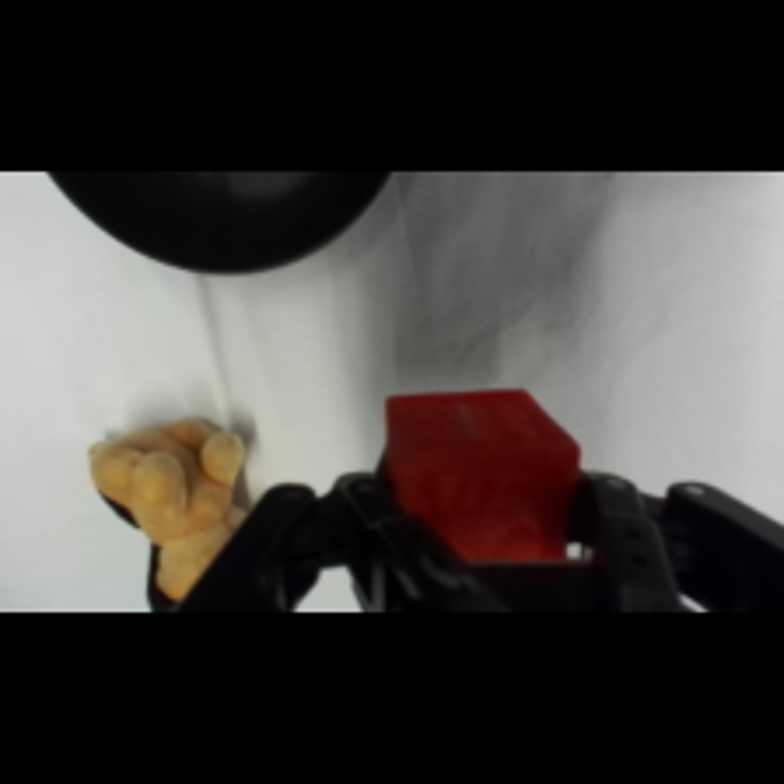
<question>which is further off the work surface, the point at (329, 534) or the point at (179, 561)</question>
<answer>point at (329, 534)</answer>
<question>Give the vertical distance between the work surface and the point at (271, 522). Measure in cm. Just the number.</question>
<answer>16.9</answer>
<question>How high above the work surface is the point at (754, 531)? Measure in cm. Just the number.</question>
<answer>16.6</answer>
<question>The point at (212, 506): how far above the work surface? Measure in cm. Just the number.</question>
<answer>3.9</answer>
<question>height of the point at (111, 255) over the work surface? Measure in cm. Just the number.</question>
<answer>0.0</answer>
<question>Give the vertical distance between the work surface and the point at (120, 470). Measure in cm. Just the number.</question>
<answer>5.9</answer>
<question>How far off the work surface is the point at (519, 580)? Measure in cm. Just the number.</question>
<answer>18.4</answer>
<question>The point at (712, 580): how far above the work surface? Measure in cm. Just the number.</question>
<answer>16.2</answer>
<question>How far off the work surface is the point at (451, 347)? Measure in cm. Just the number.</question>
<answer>0.0</answer>
